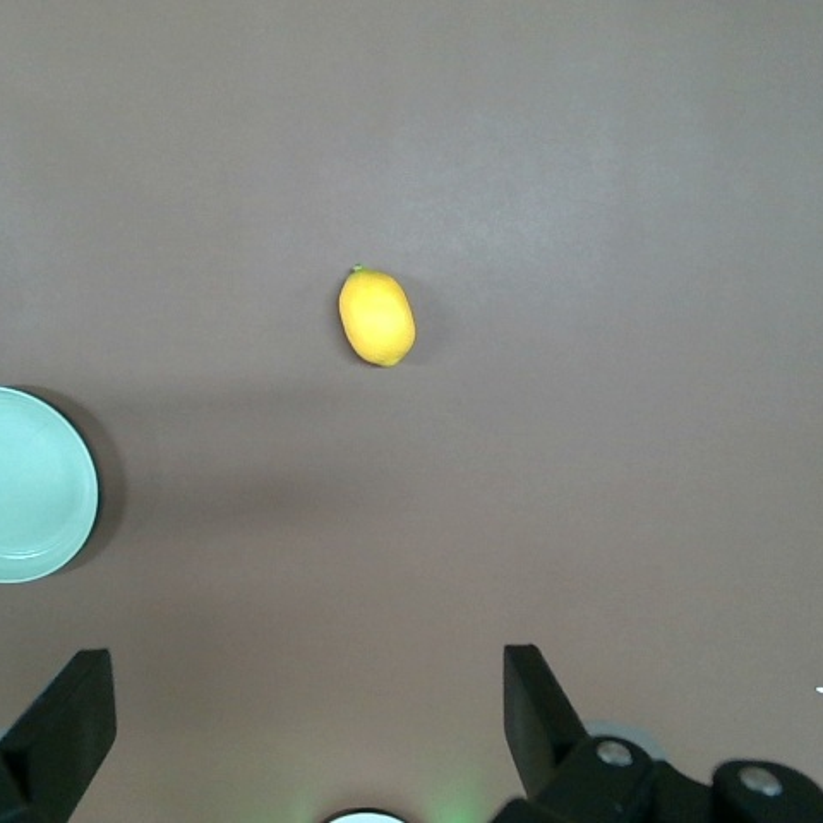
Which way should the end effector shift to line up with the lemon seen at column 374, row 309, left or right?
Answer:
Right
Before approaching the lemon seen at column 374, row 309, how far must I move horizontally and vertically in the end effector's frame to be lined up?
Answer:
32 millimetres right; 101 millimetres up
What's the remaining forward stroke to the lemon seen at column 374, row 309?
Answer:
407 millimetres
